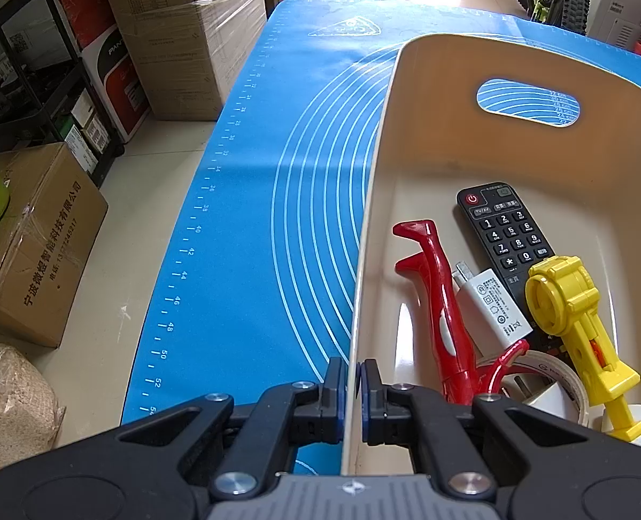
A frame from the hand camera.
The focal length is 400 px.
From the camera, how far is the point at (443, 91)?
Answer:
24.8 centimetres
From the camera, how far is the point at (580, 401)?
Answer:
16.5 centimetres
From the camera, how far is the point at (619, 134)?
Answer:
22.6 centimetres
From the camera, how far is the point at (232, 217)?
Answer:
29.8 centimetres
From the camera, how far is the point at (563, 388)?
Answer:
17.5 centimetres
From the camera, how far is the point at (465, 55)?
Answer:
22.4 centimetres
